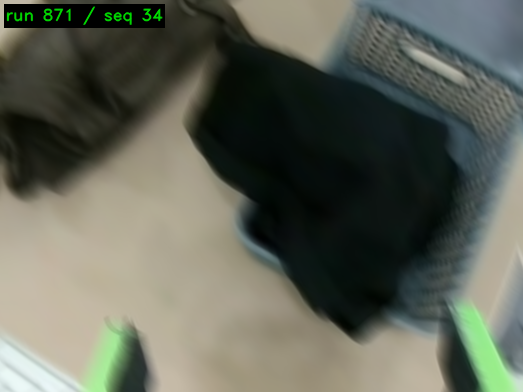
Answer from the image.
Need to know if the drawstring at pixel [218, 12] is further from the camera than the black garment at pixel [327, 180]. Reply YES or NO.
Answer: YES.
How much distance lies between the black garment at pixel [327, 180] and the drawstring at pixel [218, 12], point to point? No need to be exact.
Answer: 283 mm.
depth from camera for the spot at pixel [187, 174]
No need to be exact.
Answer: 622 mm.
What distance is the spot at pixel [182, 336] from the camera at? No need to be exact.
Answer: 577 mm.
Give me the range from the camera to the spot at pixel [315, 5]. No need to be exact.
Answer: 689 mm.
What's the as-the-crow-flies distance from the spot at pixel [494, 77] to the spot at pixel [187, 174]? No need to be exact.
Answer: 371 mm.
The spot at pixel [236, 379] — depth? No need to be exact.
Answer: 567 mm.
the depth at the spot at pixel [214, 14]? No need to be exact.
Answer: 606 mm.
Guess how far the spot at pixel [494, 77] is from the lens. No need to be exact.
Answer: 550 mm.
